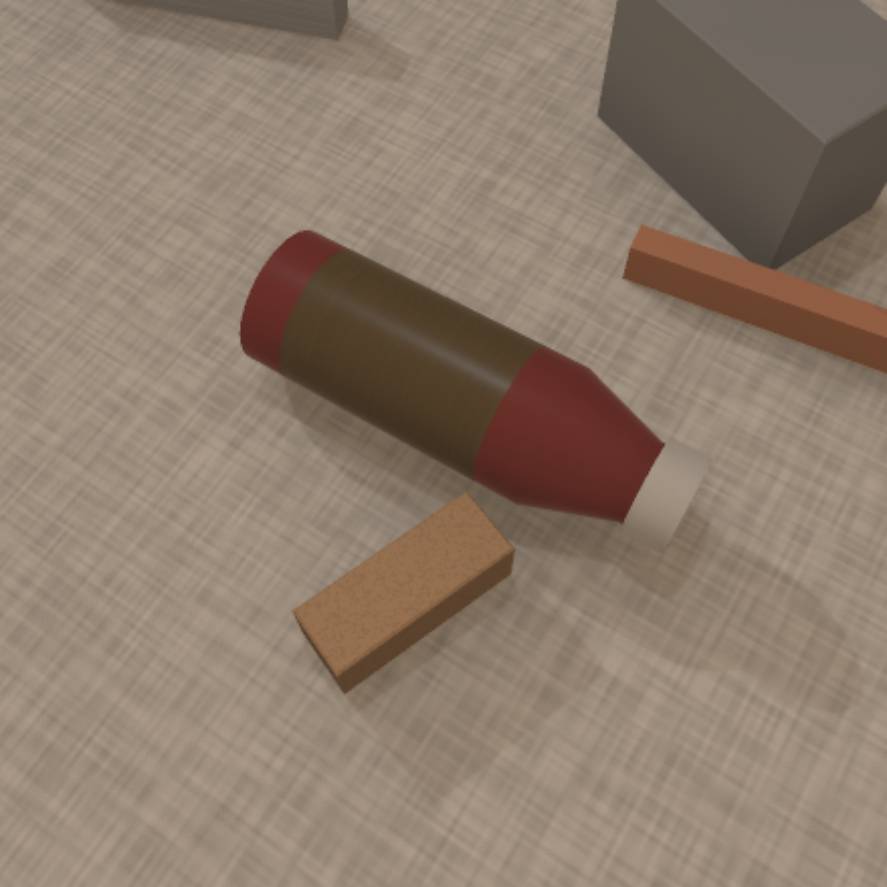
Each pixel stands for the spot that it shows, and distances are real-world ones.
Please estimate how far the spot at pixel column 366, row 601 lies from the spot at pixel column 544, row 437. 65 millimetres
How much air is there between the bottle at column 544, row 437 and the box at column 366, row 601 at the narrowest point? 5 millimetres
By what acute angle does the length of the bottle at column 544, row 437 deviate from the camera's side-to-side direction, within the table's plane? 31 deg
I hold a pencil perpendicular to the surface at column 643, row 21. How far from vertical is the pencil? 90 deg
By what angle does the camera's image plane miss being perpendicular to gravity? 26 deg
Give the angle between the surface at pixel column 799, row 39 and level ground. 0 deg
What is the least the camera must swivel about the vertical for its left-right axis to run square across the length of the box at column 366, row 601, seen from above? 54 deg
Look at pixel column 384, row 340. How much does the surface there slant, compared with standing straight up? 70 deg
